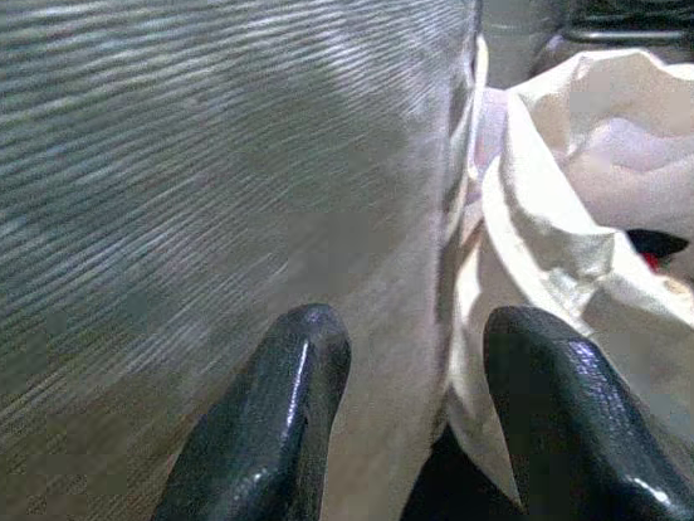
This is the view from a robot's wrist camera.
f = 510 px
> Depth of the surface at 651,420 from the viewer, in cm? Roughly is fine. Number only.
6
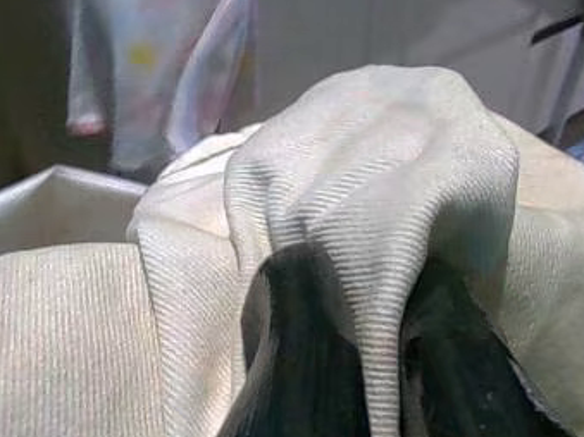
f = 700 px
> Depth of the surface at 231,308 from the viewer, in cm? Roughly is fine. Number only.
11
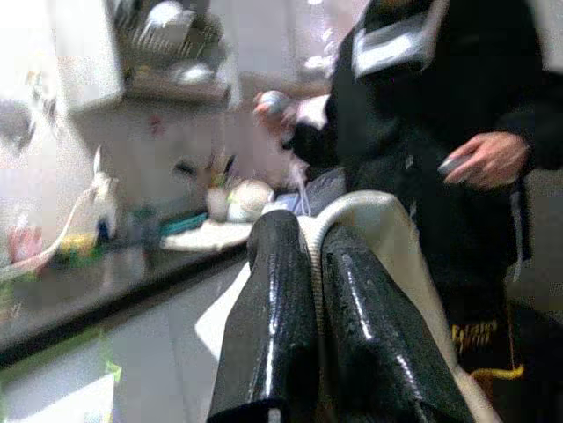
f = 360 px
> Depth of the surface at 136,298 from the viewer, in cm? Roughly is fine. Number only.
80
